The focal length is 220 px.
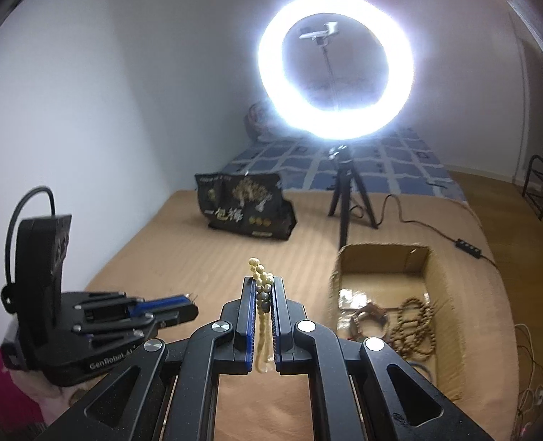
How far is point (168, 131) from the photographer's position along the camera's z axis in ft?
2.319

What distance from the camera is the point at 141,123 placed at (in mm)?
589

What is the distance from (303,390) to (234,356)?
237mm

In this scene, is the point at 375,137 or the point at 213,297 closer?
the point at 213,297

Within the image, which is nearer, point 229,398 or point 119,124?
point 229,398

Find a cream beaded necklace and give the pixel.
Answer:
(262,275)

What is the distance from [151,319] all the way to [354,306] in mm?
283

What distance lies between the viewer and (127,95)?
509mm

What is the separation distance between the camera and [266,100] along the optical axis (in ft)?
3.433

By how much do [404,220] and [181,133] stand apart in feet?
2.655

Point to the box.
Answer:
[447,311]

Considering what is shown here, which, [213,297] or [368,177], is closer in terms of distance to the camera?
[213,297]

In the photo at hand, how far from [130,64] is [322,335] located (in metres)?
0.841

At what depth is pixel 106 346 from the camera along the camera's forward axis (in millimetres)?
90

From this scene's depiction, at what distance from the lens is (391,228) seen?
449mm

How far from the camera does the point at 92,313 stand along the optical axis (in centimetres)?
13.2

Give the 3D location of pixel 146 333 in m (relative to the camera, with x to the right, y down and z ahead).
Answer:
(-0.085, 0.077, 0.119)

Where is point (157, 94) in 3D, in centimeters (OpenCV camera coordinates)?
(-40.1, -45.7, 62.1)

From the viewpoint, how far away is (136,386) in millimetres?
41
